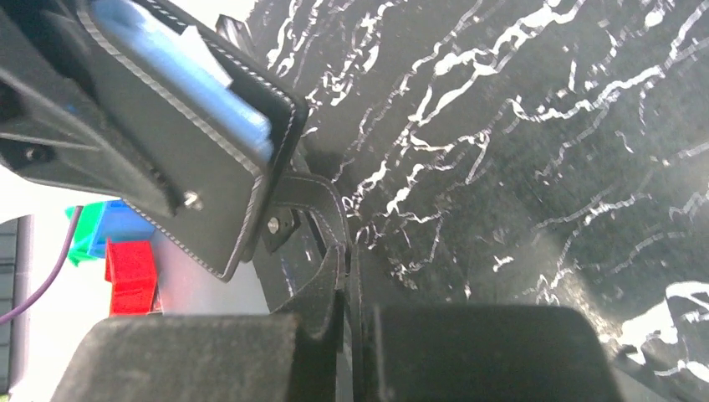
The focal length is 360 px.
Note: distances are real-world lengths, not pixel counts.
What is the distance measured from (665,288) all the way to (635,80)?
0.374 ft

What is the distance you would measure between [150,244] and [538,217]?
813mm

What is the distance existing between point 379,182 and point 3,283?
89.75 inches

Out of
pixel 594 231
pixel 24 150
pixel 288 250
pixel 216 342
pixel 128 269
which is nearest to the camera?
pixel 216 342

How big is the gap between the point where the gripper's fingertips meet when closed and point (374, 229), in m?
0.188

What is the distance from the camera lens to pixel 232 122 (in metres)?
0.101

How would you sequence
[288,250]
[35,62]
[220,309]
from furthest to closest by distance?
[220,309] → [288,250] → [35,62]

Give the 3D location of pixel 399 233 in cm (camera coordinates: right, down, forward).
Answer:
(3.8, 2.5, 31.5)

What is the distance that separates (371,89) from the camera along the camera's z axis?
0.351 meters

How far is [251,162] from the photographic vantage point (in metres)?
0.103

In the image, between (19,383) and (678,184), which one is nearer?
(678,184)

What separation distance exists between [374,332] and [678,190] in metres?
0.220

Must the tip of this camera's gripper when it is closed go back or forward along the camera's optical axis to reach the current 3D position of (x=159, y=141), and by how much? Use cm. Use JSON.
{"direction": "back", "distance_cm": 2.7}

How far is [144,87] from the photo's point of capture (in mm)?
107

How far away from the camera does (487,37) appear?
267 millimetres

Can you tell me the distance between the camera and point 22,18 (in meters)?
0.129

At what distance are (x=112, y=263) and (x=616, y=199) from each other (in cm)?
82.0

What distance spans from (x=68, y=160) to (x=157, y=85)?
9.2cm

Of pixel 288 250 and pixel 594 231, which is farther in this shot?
pixel 288 250

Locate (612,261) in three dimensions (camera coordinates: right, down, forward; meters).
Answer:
(0.146, 0.032, 0.204)

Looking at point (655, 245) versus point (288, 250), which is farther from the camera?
point (288, 250)

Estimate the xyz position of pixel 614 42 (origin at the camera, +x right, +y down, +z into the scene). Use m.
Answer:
(0.152, -0.095, 0.209)

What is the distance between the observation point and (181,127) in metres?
0.110

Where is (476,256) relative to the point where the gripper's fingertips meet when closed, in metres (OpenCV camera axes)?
(0.090, 0.019, 0.114)

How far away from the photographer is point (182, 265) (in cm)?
67.5

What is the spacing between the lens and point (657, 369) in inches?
7.37

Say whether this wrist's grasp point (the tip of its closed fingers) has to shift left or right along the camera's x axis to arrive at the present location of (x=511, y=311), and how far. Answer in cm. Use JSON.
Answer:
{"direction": "right", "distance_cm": 1.6}
